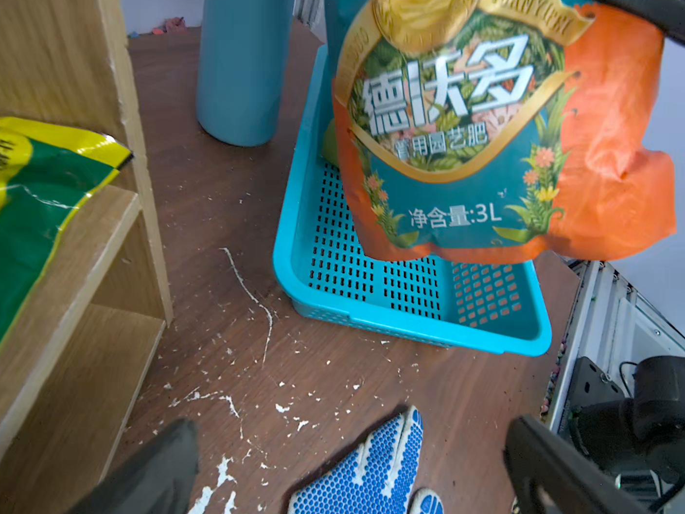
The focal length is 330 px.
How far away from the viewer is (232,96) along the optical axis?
0.363 m

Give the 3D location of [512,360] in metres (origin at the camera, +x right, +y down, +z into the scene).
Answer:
(0.214, 0.121, 0.412)

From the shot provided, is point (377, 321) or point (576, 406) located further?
point (576, 406)

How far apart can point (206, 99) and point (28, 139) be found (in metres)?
0.290

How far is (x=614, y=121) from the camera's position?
15.5 centimetres

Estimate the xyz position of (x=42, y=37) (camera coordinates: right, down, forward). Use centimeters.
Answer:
(-9.4, -6.4, 10.2)

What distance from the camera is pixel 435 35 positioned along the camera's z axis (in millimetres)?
157

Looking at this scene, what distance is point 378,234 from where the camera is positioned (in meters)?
0.233

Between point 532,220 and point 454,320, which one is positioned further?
point 454,320

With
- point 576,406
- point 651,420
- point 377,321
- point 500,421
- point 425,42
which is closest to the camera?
point 425,42

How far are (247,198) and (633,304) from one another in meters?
0.653

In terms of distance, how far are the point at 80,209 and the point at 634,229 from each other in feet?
0.867

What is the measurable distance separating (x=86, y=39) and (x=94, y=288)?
3.40 inches

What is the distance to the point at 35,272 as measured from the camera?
0.117m

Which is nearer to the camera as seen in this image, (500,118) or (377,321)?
(500,118)

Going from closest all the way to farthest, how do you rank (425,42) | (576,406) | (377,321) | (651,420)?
(425,42)
(377,321)
(651,420)
(576,406)

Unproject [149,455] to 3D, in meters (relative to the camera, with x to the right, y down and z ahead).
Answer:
(-0.046, 0.044, 0.080)

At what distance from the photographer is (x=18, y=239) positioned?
0.116 metres

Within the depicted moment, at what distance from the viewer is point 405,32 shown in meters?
0.161

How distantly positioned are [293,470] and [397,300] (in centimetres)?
19.3

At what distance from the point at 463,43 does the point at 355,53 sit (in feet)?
0.187

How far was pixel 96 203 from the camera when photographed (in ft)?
0.477

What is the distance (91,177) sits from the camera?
0.133 metres
